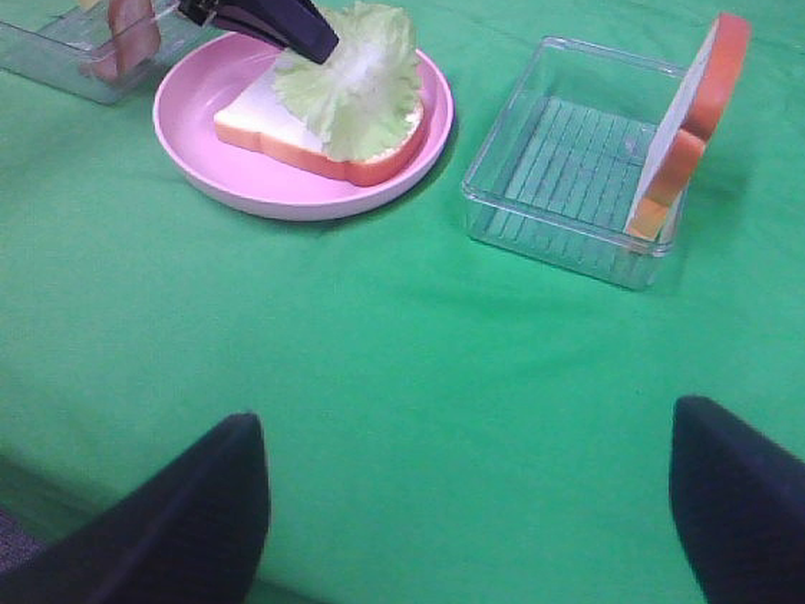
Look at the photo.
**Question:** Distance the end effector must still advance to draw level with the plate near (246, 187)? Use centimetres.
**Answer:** 37.5 cm

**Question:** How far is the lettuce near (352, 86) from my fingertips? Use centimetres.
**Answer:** 39.0 cm

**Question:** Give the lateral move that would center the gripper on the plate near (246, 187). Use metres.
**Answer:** 0.136 m left

